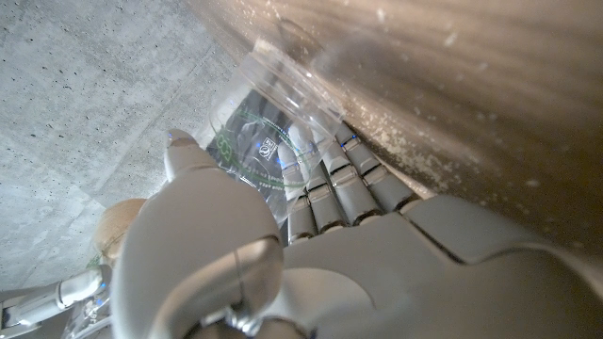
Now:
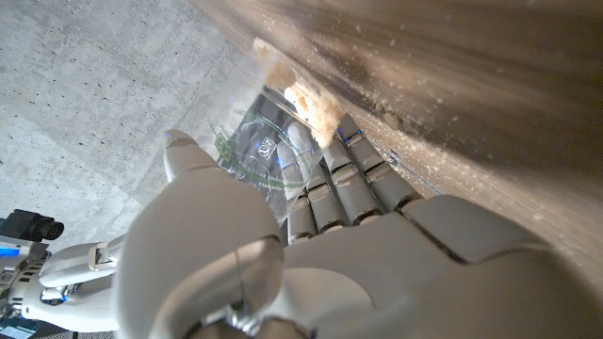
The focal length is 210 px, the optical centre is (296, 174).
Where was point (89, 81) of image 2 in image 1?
[49, 66]
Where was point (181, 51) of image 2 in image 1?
[162, 44]
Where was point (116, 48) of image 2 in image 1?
[85, 33]
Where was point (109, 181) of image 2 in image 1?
[67, 179]
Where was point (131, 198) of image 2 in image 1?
[93, 199]
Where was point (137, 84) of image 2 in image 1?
[108, 75]
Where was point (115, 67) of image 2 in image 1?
[82, 53]
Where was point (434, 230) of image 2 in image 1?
on the gripper
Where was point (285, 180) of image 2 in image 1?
moved
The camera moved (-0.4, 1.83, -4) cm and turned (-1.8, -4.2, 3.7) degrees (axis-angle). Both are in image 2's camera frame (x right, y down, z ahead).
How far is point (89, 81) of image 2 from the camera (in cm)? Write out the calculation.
In image 1: (49, 66)
Lens distortion: small, but non-square pixels can throw off triangulation
Depth ≈ 65.7 cm
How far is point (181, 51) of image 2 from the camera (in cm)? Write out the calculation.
In image 1: (162, 44)
Lens distortion: small, but non-square pixels can throw off triangulation
Depth ≈ 75.2 cm
